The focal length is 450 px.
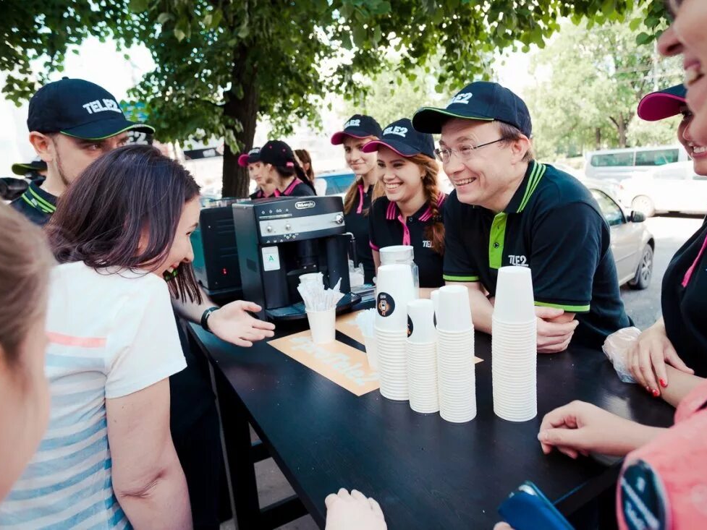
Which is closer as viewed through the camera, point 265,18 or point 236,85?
point 265,18

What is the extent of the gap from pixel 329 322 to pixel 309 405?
53cm

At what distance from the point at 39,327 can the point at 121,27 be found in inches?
197

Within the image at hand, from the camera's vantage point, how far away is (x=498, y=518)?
2.82 ft

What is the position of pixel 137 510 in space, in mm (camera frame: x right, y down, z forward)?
(-552, 629, 1182)

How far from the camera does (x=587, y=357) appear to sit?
1.50 metres

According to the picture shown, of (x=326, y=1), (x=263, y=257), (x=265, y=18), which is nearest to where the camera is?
(x=263, y=257)

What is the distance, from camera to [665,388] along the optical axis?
3.89 feet

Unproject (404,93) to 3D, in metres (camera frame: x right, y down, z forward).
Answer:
(3.08, -10.35, 27.33)

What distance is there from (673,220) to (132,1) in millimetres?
13302

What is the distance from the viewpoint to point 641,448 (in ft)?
1.74

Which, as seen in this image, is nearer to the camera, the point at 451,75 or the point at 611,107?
the point at 451,75

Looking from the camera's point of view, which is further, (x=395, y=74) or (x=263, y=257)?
(x=395, y=74)

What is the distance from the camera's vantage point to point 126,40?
471 cm

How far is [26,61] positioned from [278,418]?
4.61 meters

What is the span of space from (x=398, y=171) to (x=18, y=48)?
12.7ft

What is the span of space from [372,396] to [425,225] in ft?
4.70

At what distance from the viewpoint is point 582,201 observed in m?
1.65

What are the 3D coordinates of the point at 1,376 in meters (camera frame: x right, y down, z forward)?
(-0.41, 0.13, 0.54)

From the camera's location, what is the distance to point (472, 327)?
1.12 metres

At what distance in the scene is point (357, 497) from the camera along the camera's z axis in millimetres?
925

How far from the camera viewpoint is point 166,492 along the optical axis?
123 cm

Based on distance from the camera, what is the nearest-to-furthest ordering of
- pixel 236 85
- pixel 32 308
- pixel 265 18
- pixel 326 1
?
pixel 32 308, pixel 326 1, pixel 265 18, pixel 236 85
